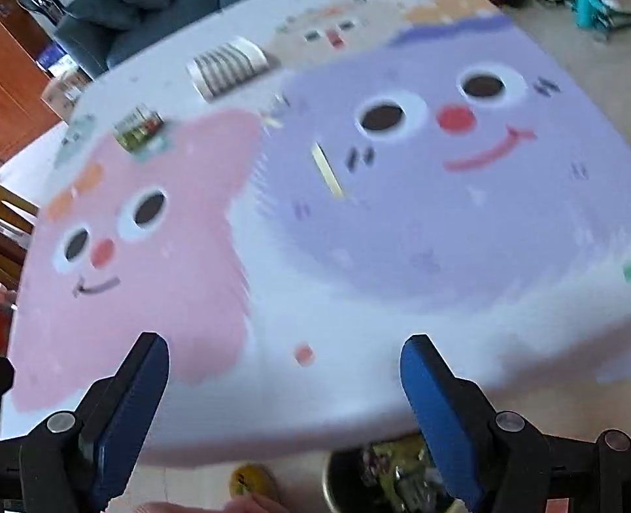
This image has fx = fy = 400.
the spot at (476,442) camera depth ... 3.0 in
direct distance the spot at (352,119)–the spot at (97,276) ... 12.4 in
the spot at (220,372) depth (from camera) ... 11.7 in
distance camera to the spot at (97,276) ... 15.2 in
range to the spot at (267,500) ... 33.8 in
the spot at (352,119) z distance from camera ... 14.6 in
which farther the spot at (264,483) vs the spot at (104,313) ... the spot at (264,483)
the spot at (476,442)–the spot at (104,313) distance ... 14.9 in
